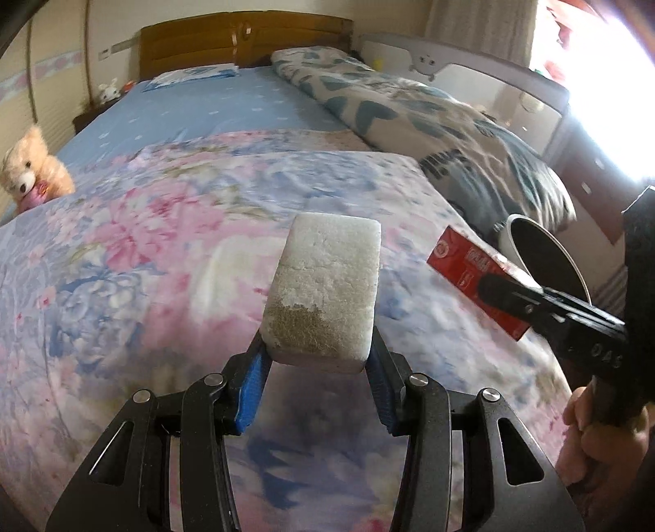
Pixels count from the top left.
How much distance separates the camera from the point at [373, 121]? roughly 55.9 centimetres
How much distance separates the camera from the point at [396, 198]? roughly 28.7 centimetres
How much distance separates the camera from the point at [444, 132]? roughly 46.6 centimetres
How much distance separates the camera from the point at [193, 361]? roughly 14.2 centimetres
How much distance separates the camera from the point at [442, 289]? roughly 20.4 centimetres
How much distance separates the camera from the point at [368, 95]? roughly 65.8 centimetres
